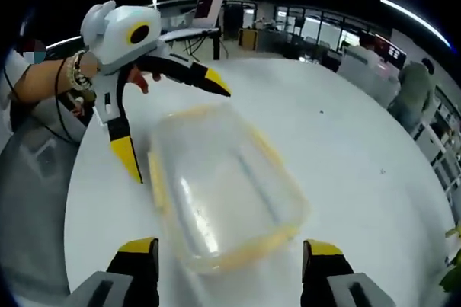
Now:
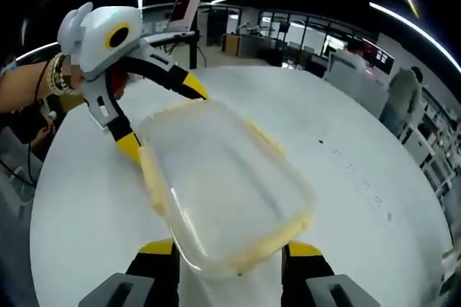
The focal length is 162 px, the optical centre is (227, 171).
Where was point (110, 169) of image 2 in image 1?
[163, 122]
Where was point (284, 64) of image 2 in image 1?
[301, 58]
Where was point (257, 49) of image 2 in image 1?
[273, 44]
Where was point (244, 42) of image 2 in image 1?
[261, 36]
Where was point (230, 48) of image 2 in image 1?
[247, 42]
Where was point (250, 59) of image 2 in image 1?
[267, 52]
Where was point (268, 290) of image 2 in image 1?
[283, 193]
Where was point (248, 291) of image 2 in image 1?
[268, 191]
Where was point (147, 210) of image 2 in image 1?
[196, 142]
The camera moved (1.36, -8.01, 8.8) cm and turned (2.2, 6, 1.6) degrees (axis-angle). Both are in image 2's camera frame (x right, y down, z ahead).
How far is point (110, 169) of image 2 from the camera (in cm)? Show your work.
Same point in image 1: (163, 122)
Lens distortion: too large to triangulate
Estimated depth ≈ 19.7 cm
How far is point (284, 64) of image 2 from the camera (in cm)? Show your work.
Same point in image 1: (301, 58)
Lens distortion: too large to triangulate
Estimated depth ≈ 375.1 cm
